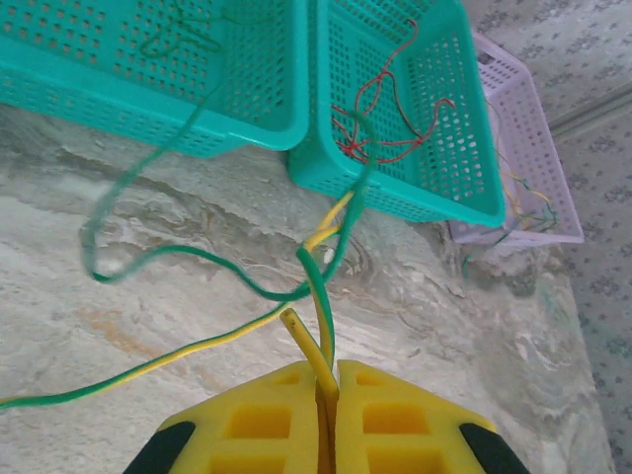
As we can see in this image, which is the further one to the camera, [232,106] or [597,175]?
[597,175]

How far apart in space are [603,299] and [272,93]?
0.782 metres

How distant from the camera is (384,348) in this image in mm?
412

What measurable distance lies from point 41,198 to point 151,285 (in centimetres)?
9.4

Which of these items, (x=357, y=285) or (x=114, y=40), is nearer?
(x=114, y=40)

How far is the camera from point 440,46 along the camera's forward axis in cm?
54.2

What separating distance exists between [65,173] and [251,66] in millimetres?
177

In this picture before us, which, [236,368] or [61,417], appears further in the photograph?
[236,368]

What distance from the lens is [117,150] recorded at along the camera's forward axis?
0.999ft

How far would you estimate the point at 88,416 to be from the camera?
0.246m

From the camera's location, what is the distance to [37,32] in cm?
29.1

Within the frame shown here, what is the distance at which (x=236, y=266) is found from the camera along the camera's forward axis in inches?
13.25

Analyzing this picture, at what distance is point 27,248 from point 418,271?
391mm

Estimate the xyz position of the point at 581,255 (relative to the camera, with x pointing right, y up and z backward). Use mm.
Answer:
(545, -37, -803)

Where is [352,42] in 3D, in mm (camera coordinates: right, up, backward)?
(43, 269, -532)

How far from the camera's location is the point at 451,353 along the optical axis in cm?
47.5

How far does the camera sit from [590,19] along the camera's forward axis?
618 millimetres
